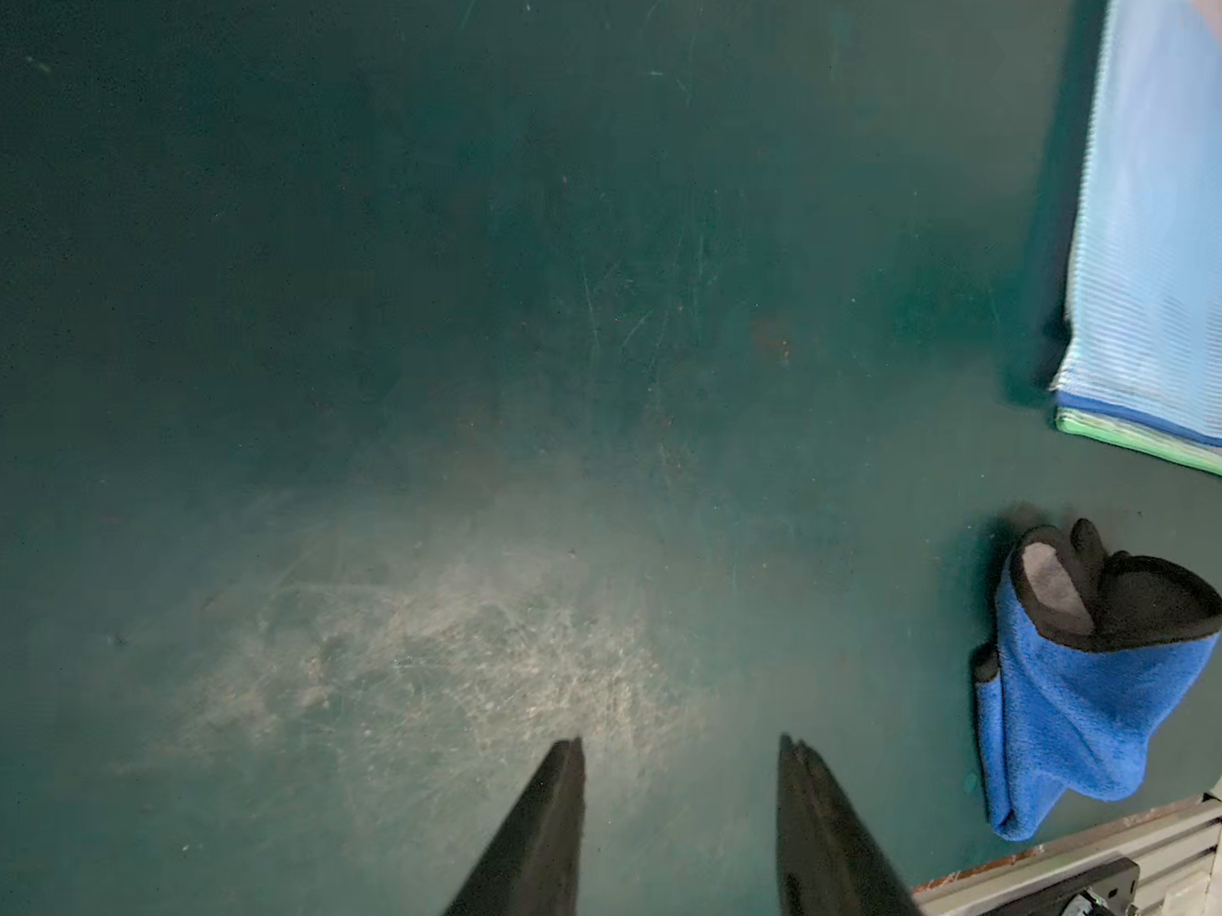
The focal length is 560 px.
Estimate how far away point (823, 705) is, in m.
0.265
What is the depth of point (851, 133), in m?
0.230
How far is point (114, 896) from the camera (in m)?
0.148
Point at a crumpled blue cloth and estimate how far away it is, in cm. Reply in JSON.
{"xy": [1082, 696], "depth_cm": 28.7}
